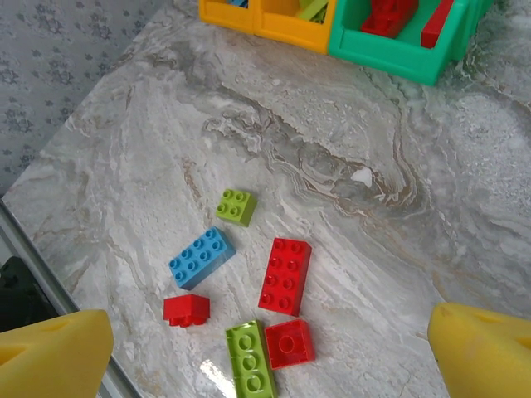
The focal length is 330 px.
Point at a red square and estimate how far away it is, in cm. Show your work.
Pixel: (289, 342)
Opposite edges: (268, 348), (311, 338)
Size in the image = √((311 − 268)² + (348 − 338)²) = 44 px
Physical size ≈ 3.5 cm
Distance = focal length × physical size ÷ size in the image = 330 × 3.5 ÷ 44 = 26.2 cm
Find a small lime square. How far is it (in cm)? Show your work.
Pixel: (235, 206)
Opposite edges: (221, 200), (252, 212)
Size in the image = √((252 − 221)² + (212 − 200)²) = 33 px
Physical size ≈ 3.5 cm
Distance = focal length × physical size ÷ size in the image = 330 × 3.5 ÷ 33 = 35.0 cm
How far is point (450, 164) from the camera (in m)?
0.284
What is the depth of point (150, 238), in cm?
38.4
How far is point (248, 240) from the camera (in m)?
0.331
